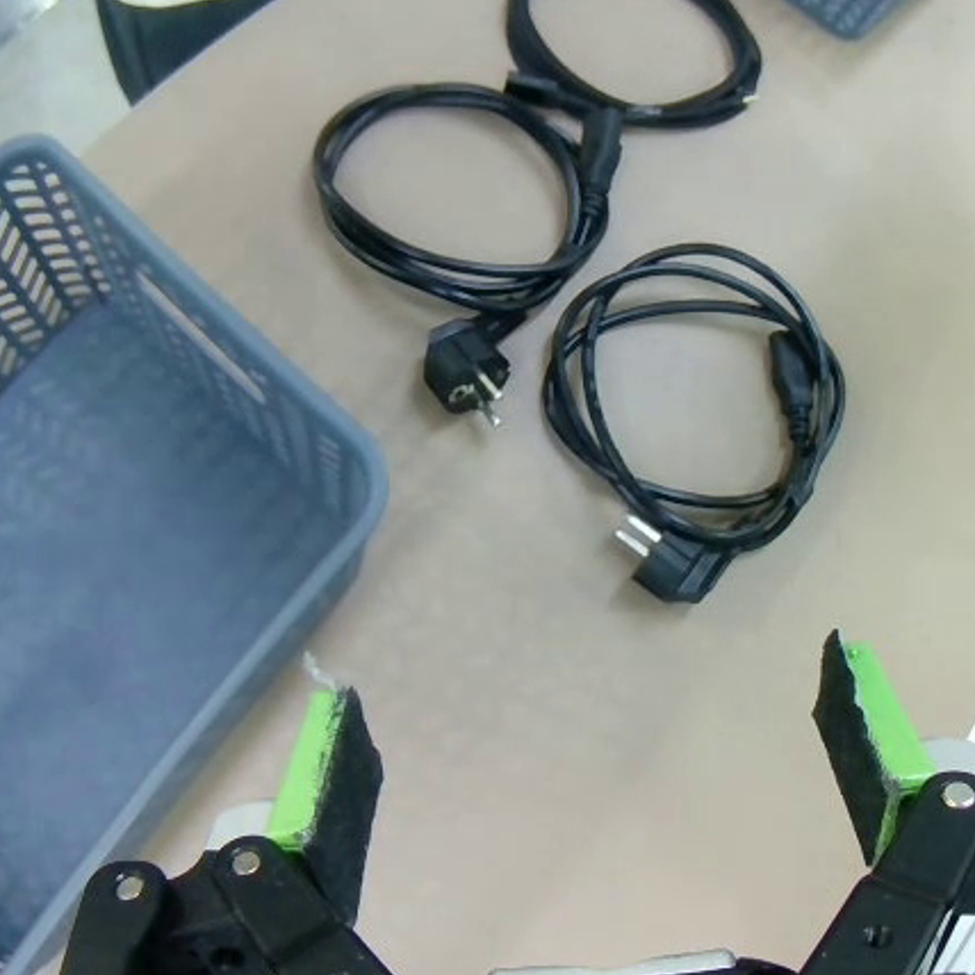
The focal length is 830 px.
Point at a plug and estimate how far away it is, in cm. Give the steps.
Pixel: (677, 570)
Opposite edges: (655, 594), (677, 536)
Size in the image = √((677 − 655)² + (594 − 536)²) = 62 px
True size ≈ 2.8 cm
Depth = focal length × true size ÷ size in the image = 830 × 2.8 ÷ 62 = 37.5 cm
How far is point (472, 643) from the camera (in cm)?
37.2
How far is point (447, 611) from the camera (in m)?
0.372
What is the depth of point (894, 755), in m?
0.111
